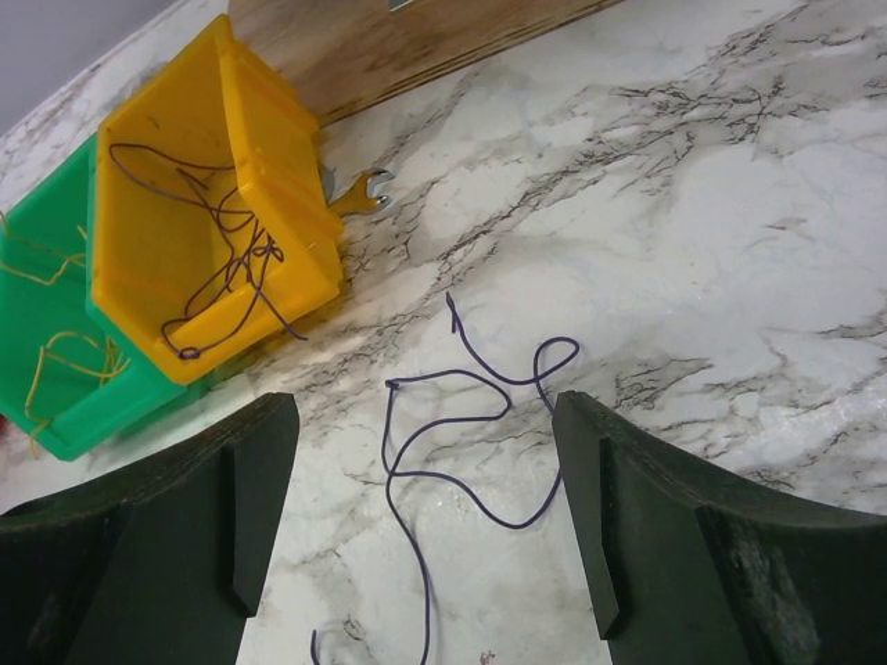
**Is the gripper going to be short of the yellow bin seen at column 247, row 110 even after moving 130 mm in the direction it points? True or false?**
true

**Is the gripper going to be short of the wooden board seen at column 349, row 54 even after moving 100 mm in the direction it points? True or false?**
true

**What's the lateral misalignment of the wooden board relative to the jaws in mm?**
left by 59 mm

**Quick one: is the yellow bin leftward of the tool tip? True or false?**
true

